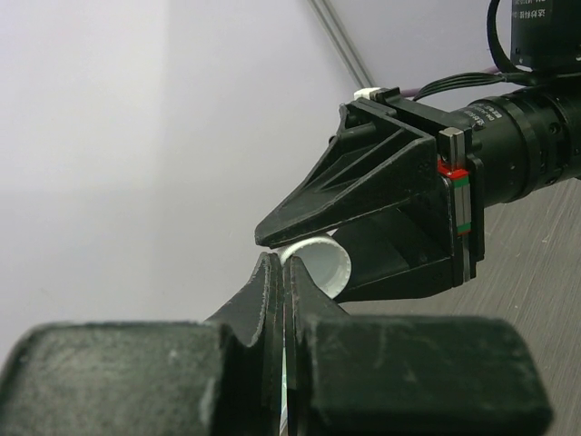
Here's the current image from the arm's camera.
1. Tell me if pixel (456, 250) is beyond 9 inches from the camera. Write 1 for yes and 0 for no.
0
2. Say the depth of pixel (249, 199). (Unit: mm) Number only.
759
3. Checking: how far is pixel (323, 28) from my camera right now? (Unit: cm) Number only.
84.2
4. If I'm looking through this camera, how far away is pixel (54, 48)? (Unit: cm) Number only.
56.3
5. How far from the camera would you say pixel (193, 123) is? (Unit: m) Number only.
0.689
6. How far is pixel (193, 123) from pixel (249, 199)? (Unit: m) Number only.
0.187
